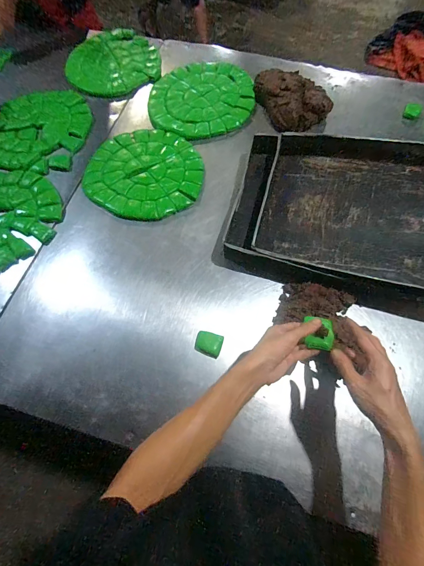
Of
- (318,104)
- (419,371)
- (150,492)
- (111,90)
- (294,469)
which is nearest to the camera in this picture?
(150,492)

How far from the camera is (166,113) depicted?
88.4cm

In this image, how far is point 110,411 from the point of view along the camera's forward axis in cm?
56.8

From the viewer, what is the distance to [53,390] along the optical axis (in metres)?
0.580

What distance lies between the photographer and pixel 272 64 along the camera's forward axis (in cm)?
99.4

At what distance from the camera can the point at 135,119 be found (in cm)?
89.3

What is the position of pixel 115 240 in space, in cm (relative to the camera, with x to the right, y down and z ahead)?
(-24.0, -10.7, 72.3)

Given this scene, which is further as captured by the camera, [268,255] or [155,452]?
[268,255]

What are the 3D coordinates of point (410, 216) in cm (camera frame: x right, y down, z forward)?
(47.3, -15.9, 69.1)

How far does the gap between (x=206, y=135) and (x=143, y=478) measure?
0.840m

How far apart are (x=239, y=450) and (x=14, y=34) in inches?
59.16

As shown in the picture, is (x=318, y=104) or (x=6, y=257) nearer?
(x=6, y=257)

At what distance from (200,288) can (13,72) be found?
1.124m

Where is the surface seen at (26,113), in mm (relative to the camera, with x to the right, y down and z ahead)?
(-575, -523, 898)

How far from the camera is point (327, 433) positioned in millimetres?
540

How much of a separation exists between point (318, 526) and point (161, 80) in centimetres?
120.3

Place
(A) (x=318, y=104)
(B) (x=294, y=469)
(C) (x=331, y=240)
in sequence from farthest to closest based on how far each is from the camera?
(A) (x=318, y=104), (C) (x=331, y=240), (B) (x=294, y=469)

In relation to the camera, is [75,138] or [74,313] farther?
[75,138]

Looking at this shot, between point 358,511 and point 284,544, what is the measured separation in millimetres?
183

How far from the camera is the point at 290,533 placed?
40.1cm

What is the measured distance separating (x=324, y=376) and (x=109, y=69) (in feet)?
3.705

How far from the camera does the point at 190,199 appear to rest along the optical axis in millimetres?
764

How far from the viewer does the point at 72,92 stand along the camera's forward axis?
94.7 centimetres
